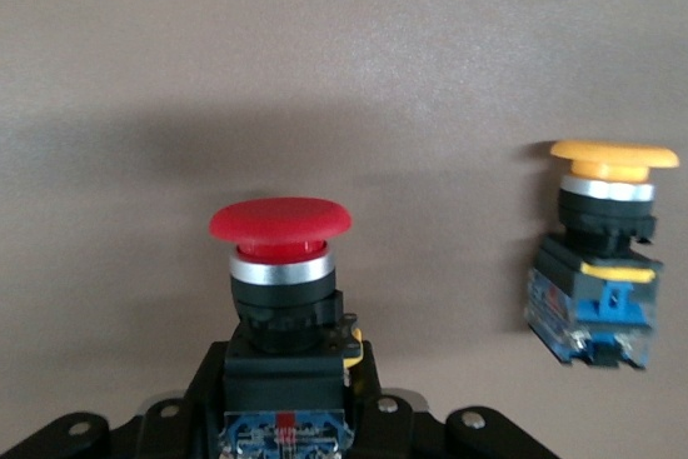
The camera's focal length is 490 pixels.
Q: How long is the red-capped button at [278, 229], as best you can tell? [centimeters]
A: 3.7
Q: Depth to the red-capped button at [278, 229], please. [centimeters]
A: 12.8
